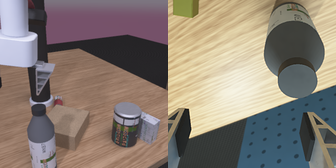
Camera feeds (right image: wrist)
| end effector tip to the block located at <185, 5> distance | 22.2 cm |
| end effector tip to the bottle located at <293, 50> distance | 7.8 cm |
